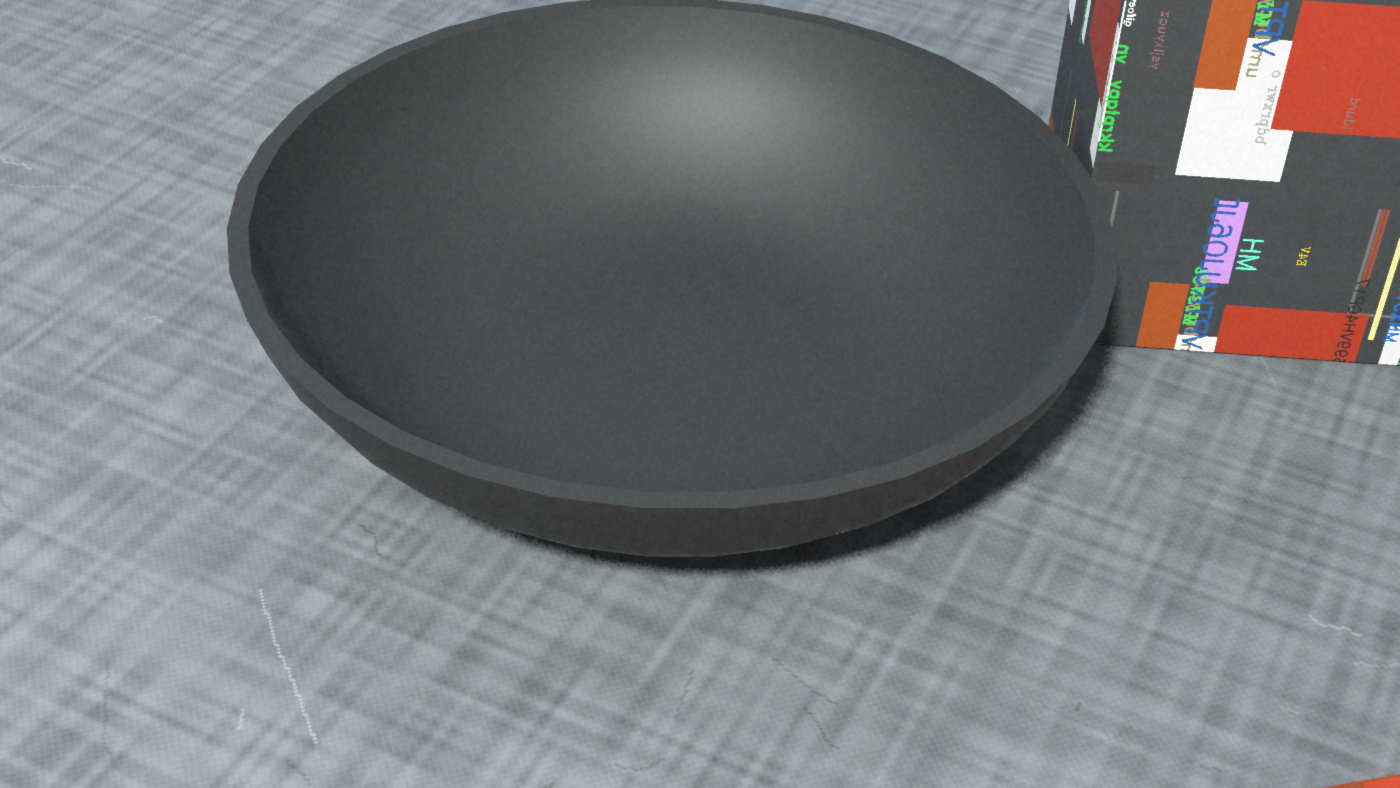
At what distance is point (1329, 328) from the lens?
0.321m

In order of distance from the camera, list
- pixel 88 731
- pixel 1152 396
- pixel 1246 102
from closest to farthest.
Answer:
pixel 88 731 → pixel 1246 102 → pixel 1152 396

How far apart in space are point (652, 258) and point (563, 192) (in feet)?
0.065

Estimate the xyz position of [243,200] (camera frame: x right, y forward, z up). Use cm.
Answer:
(-6.6, 29.3, 2.8)

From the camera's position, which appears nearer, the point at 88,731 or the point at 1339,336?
the point at 88,731

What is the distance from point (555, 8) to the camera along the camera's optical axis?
0.340 meters

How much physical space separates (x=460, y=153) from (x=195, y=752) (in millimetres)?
119

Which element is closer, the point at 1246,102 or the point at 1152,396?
the point at 1246,102

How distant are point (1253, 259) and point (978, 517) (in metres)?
0.063

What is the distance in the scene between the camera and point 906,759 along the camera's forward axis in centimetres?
25.9

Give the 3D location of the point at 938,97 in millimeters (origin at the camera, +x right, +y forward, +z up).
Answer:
(39, 331, 49)

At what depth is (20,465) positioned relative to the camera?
296mm

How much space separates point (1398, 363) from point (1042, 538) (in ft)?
0.249

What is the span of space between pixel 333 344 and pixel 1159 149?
0.127 meters

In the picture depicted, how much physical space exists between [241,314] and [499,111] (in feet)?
0.180

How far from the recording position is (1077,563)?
0.288 meters

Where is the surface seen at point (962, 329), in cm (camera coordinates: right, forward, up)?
(4.1, 31.3, 1.0)

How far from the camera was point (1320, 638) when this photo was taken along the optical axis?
0.913ft

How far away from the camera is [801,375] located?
31.2 cm

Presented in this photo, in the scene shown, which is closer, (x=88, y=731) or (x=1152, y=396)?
(x=88, y=731)

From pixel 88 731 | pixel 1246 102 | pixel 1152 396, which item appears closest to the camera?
pixel 88 731

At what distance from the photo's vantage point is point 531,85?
0.341 m

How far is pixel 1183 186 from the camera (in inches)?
12.07
